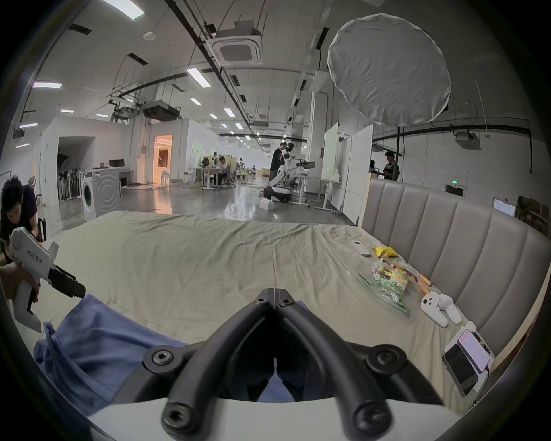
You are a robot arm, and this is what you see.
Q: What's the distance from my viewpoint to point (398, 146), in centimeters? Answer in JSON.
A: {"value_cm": 105.6}
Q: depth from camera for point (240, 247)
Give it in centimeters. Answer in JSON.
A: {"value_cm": 64.7}
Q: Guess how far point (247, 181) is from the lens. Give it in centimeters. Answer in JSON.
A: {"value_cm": 682.1}
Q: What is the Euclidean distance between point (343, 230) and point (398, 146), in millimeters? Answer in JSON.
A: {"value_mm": 962}
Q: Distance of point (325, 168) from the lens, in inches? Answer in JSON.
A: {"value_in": 157.8}
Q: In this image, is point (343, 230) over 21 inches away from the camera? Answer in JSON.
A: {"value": true}
